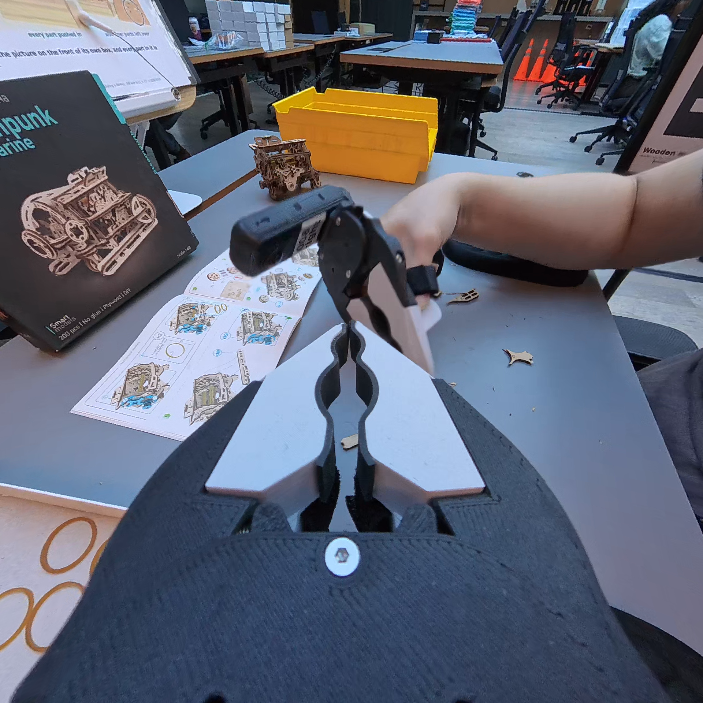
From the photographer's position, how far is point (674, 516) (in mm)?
200

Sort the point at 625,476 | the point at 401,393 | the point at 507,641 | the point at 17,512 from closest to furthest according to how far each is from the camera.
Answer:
the point at 507,641 < the point at 401,393 < the point at 17,512 < the point at 625,476

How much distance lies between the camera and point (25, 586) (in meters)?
0.164

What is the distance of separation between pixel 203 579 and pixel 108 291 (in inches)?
13.44

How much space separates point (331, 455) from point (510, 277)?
388mm

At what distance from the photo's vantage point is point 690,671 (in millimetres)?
139

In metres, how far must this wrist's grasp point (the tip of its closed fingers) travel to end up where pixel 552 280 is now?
0.339

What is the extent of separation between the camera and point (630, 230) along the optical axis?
12.26 inches

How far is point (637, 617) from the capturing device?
16.5 centimetres

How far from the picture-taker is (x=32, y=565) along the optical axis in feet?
0.559

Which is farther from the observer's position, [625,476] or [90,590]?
[625,476]

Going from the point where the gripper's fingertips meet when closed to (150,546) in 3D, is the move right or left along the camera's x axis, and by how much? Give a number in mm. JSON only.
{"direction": "left", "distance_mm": 37}

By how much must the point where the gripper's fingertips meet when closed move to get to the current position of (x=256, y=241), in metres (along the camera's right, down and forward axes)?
(-0.062, -0.058, 0.041)

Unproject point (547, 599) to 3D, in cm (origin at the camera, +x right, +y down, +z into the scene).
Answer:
(3.0, 3.8, 4.5)

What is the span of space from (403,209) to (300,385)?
0.227 meters

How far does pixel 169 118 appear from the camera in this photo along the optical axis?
7.607 feet

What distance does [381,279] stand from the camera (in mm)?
222

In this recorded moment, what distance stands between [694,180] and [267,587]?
0.440 metres

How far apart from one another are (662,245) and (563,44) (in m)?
7.345

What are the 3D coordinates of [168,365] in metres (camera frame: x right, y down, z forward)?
(-0.166, 0.012, 0.267)

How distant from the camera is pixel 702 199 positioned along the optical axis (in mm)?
267

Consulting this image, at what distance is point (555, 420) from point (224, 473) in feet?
0.883

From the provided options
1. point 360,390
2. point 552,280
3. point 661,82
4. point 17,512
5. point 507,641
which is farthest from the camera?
point 661,82

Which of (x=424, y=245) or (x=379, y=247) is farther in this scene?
(x=424, y=245)

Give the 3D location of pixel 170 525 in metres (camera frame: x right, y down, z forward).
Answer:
(-0.036, 0.034, 0.058)

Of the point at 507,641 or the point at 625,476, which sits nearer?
the point at 507,641

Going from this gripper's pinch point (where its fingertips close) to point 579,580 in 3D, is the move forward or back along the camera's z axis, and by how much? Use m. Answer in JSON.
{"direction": "back", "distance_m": 0.102}
